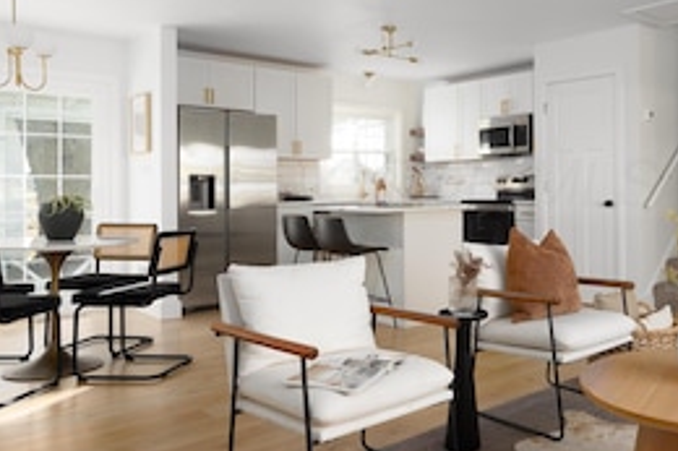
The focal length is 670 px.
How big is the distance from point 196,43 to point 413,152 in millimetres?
3172

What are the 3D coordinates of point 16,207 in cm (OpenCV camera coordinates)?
(-253, -19, 629)

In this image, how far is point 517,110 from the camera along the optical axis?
7.01 metres

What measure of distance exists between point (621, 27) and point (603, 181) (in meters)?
1.35

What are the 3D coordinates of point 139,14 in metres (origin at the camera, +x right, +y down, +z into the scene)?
(-1.45, -1.67, 5.57)

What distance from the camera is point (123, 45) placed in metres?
6.65

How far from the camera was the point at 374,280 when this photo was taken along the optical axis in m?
6.09

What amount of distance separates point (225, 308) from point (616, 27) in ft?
14.2

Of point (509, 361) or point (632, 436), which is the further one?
point (509, 361)

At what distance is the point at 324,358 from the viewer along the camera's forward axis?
259 cm

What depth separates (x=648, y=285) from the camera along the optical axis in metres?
5.23

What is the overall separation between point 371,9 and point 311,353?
12.0ft

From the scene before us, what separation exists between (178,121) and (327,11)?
5.87 ft

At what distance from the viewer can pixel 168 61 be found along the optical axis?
5956mm

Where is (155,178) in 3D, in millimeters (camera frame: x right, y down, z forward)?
(-1447, -429, 6137)

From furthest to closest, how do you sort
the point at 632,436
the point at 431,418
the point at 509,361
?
the point at 509,361
the point at 431,418
the point at 632,436

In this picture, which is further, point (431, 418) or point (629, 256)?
point (629, 256)

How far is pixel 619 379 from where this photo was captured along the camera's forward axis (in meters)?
2.05

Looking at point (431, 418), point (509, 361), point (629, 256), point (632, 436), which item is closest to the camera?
point (632, 436)

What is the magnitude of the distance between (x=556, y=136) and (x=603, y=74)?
2.44ft

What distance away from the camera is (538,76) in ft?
19.9

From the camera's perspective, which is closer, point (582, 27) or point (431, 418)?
point (431, 418)

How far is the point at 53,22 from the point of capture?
19.7 ft
